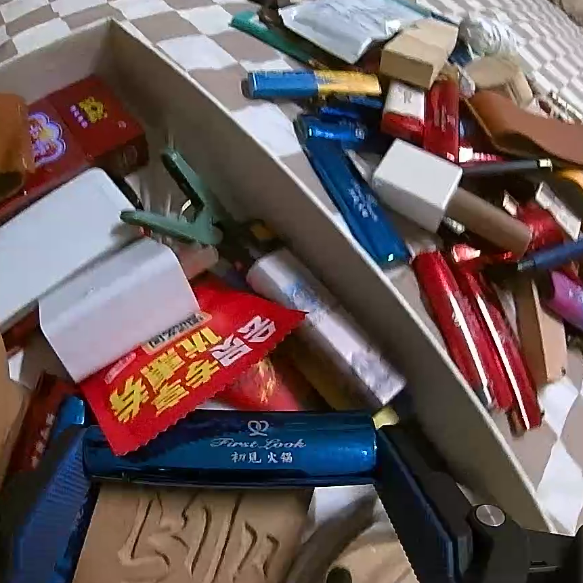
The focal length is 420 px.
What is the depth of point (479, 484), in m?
0.112
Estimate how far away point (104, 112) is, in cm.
16.3
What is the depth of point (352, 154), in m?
0.211
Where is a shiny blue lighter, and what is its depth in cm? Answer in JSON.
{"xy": [217, 447], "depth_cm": 10.6}
